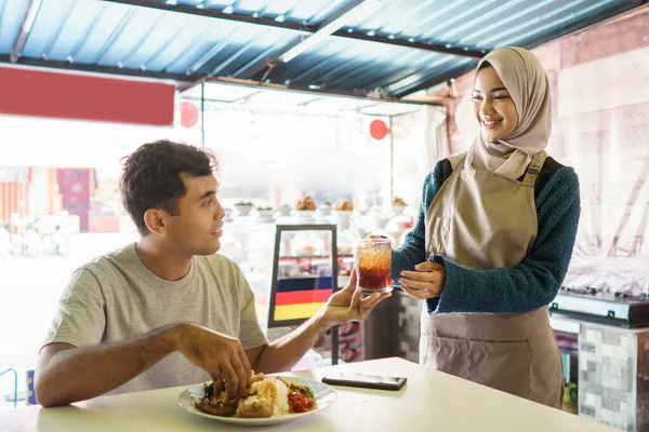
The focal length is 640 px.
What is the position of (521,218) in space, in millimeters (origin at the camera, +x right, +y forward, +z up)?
(652, 2104, -9)

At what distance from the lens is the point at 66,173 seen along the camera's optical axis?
4789 mm

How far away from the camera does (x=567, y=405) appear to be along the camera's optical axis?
410 centimetres

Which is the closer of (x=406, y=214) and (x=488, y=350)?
(x=488, y=350)

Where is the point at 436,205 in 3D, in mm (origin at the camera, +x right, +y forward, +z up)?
(415, 2359, 38)

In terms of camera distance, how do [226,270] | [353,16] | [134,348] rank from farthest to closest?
[353,16]
[226,270]
[134,348]

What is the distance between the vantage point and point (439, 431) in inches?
49.6

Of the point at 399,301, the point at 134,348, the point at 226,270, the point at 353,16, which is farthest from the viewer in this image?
the point at 399,301

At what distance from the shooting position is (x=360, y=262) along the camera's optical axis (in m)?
1.78

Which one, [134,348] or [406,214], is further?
[406,214]

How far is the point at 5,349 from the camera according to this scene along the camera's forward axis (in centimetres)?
442

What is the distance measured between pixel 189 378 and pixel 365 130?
4.35 meters

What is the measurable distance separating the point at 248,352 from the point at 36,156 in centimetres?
339

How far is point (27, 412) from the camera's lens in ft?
4.54

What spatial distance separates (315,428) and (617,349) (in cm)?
274

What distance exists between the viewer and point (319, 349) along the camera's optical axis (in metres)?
4.73

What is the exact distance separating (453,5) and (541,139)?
2.28 metres

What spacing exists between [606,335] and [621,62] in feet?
5.98

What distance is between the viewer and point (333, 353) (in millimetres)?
4281

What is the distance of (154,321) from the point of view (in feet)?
5.77

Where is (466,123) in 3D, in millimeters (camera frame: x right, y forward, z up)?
(1250, 5598, 813)

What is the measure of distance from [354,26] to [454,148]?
1761 mm

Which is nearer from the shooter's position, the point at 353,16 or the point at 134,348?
the point at 134,348
